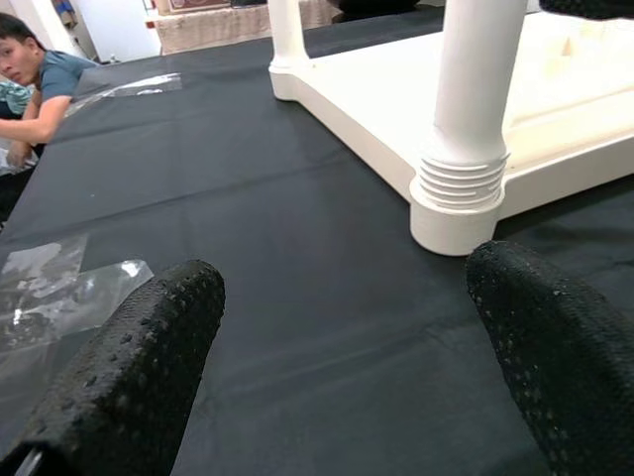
the point at (x=379, y=411) range from camera (centimetres) = 17.4
the point at (x=332, y=434) range from camera (centimetres) = 16.8
the point at (x=216, y=316) camera depth (centimetres) = 9.5
the point at (x=430, y=314) distance from viewpoint (centimetres) = 21.2
measured depth of the point at (x=120, y=180) (centimetres) = 36.5
sensor-to-point at (x=157, y=230) distance (centimetres) = 29.8
the point at (x=18, y=377) z-depth (centimetres) = 20.6
